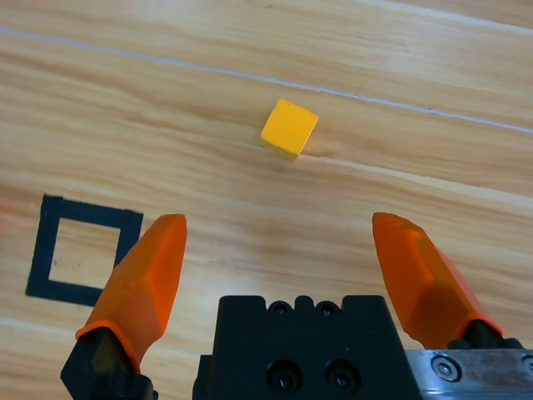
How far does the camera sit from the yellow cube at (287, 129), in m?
0.282 m
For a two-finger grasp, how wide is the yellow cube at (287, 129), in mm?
37 mm
